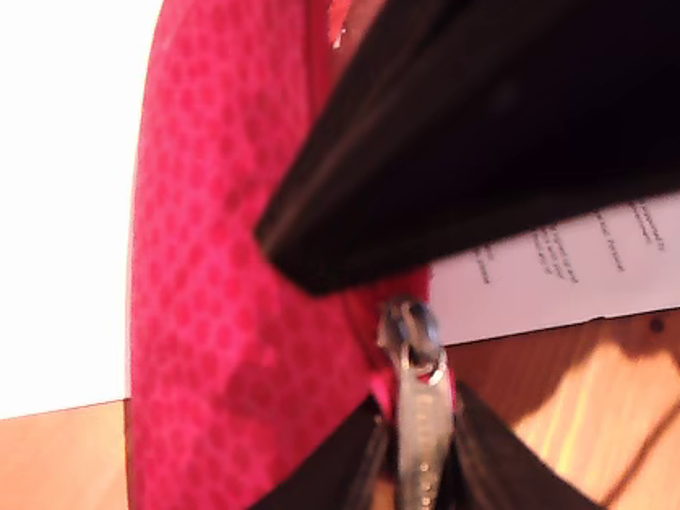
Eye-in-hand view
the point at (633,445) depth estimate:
25.1 centimetres
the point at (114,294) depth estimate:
24.5 centimetres
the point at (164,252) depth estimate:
17.7 centimetres
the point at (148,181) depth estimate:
18.0 centimetres
